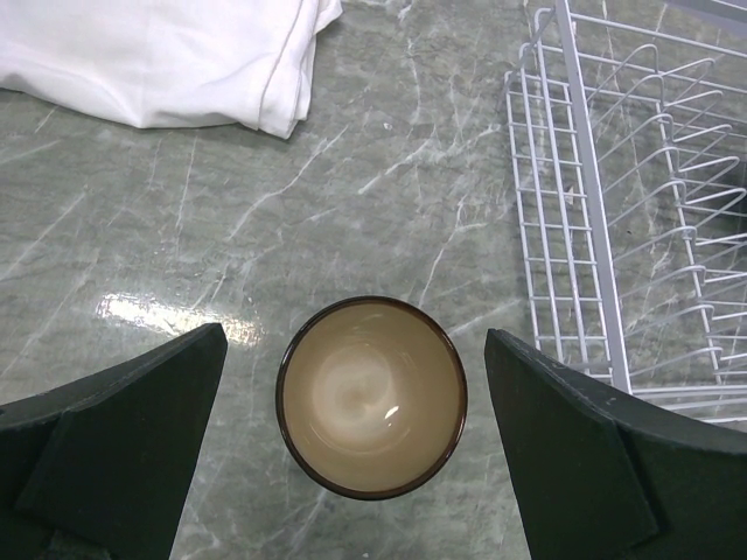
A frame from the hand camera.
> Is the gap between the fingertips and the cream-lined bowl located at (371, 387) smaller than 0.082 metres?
Nope.
